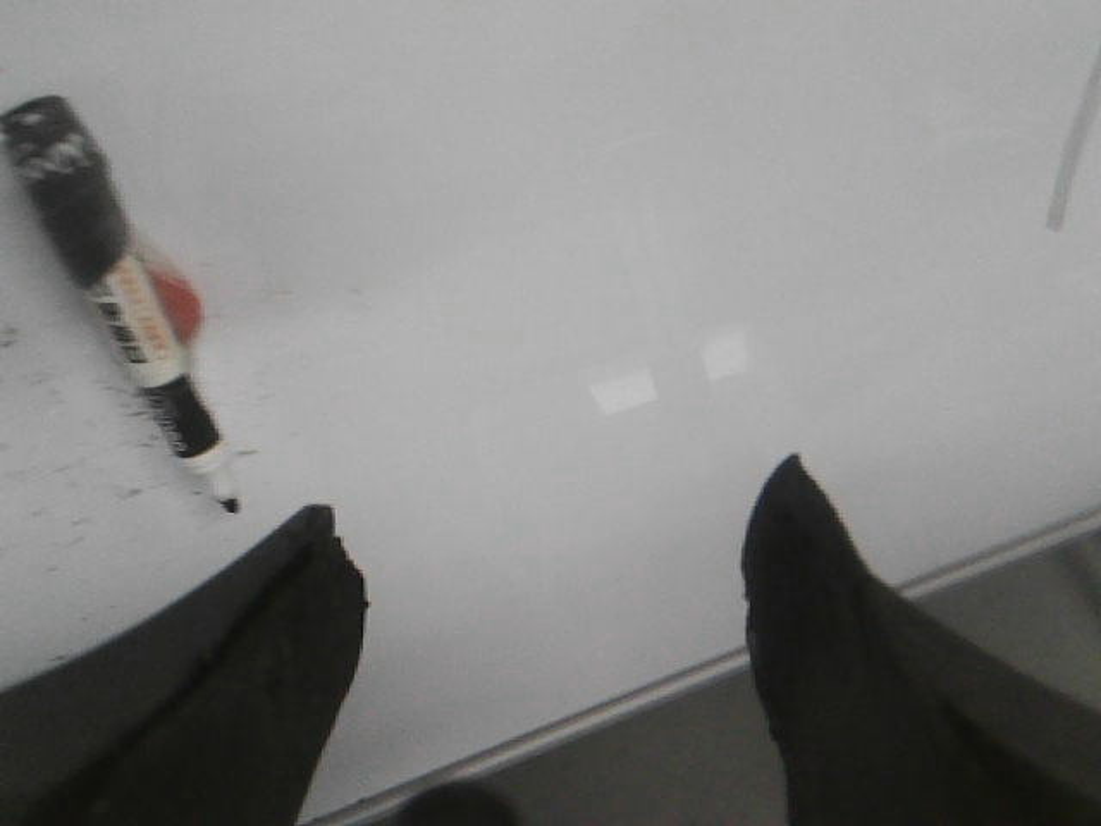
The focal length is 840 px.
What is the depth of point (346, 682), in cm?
11.1
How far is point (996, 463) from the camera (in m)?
0.429
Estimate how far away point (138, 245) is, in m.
0.256
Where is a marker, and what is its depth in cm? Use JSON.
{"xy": [59, 162], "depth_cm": 21.4}
